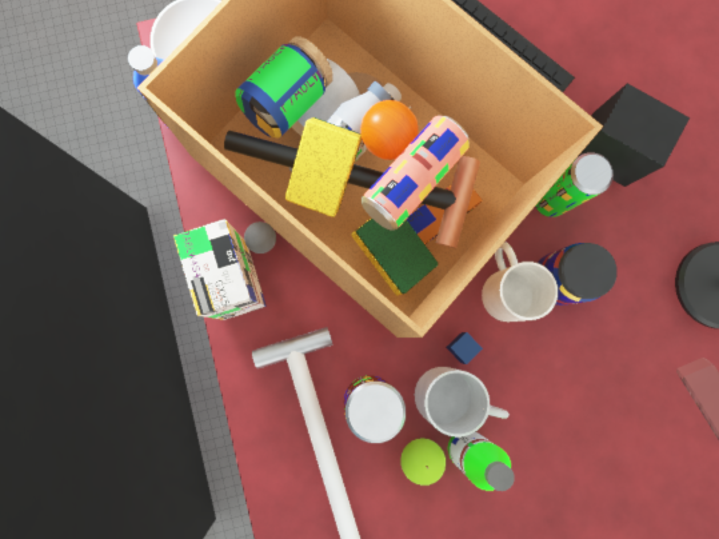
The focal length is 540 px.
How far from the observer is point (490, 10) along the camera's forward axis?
32.57 inches

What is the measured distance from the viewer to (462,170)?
66.3 centimetres

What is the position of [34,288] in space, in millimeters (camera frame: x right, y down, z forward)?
(-554, 33, 901)

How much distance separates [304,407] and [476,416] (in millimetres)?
230

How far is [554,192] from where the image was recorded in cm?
73.0

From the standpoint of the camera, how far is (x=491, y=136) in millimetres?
761

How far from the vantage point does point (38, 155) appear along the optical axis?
104.2cm

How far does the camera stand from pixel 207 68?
0.647 meters

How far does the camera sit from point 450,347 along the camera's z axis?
743 mm

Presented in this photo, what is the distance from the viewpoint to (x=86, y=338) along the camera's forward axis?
1045 millimetres

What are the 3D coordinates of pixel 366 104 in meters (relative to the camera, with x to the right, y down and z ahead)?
(0.008, -0.203, 0.670)

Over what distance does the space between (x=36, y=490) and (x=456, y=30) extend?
84.4 centimetres

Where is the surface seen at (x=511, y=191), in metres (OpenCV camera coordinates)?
(0.224, -0.114, 0.802)

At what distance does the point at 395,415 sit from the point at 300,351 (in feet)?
0.545

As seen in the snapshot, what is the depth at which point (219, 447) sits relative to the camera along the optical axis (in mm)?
1609

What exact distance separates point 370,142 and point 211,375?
1212 mm

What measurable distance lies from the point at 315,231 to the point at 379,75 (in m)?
0.256

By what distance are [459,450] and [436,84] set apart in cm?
49.2
